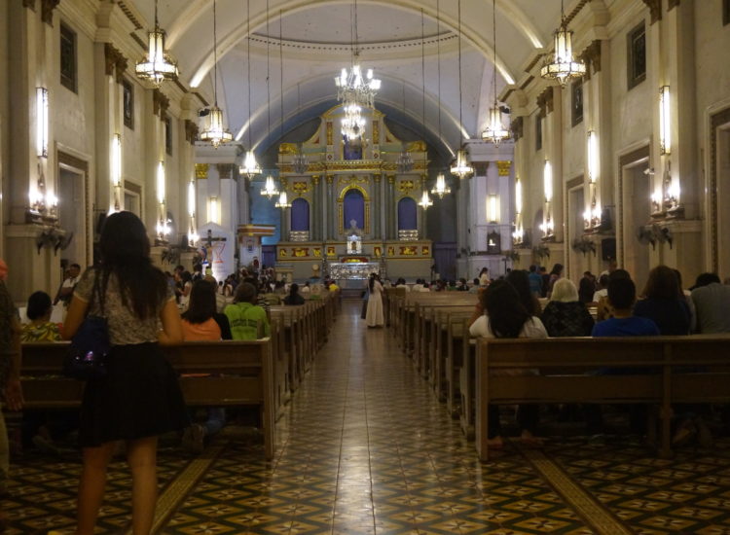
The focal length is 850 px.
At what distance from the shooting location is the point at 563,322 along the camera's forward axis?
22.8 ft

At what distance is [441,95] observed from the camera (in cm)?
3238

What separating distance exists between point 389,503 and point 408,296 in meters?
13.9

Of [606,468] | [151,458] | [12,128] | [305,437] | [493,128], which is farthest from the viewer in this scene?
[493,128]

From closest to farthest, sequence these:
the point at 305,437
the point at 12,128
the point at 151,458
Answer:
the point at 151,458 → the point at 305,437 → the point at 12,128

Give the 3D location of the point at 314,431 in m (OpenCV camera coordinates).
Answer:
(-0.43, 1.40, 7.27)

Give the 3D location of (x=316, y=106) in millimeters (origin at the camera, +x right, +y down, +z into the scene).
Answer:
(-2141, -7158, 37719)

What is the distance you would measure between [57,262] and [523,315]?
9338 mm

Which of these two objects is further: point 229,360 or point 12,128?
point 12,128

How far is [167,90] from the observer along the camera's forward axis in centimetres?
2119

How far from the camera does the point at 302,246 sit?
3791 centimetres

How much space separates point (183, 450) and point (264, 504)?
1569 millimetres

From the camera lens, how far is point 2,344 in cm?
450

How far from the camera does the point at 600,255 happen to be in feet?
56.2

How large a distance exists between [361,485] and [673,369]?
8.25 ft

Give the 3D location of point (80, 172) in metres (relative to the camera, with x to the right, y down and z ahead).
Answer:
(-5.09, -1.70, 15.19)

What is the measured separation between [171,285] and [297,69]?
29.2 m

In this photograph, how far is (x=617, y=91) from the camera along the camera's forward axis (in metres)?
16.5

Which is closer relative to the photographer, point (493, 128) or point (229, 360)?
point (229, 360)

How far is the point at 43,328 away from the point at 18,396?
1849 mm

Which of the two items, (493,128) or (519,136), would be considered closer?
(493,128)

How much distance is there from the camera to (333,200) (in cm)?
3853

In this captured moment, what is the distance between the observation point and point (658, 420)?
20.2 ft
